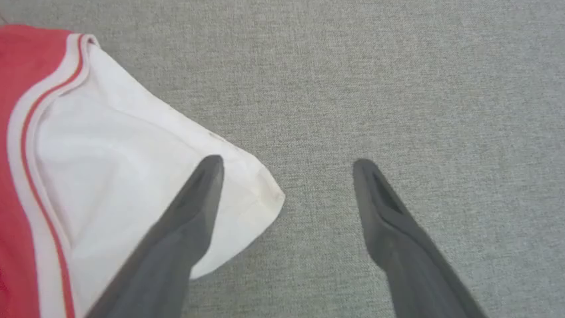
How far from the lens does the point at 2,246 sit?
5.58 inches

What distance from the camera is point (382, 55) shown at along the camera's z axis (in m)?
0.182

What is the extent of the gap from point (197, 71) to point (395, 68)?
0.355ft

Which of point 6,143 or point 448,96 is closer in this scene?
point 6,143

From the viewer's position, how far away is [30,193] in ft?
0.485

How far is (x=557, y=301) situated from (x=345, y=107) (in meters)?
0.142

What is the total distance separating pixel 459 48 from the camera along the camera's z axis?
0.622 ft

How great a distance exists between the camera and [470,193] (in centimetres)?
17.1

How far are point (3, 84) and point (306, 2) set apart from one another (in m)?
0.164

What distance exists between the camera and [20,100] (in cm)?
15.3

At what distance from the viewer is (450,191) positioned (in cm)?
17.0

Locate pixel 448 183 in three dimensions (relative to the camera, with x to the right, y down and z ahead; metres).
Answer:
(0.085, 0.012, 0.171)

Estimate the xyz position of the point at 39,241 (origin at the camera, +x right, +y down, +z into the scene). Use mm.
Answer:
(-108, 37, 146)

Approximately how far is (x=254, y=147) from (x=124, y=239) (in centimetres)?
7.2

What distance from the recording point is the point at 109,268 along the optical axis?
0.145 m

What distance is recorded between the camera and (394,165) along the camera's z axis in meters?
0.169

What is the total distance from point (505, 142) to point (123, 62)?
0.689ft

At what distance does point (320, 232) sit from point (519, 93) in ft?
0.471

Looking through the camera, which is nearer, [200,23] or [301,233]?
[301,233]

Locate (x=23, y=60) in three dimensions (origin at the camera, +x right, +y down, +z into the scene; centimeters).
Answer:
(-13.1, -5.0, 15.8)
